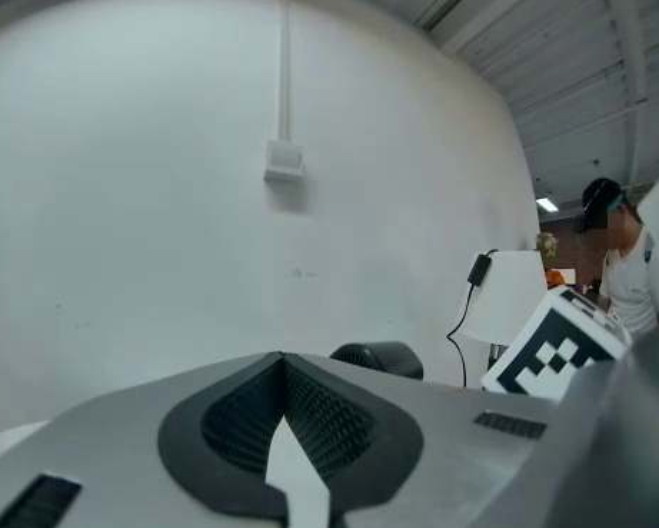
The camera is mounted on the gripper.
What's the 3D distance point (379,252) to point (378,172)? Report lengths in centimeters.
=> 22.9 cm
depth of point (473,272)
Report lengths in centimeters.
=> 38.7 cm
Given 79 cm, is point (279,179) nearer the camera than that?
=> yes
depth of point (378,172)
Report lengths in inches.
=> 23.4 in
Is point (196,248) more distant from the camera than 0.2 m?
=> yes
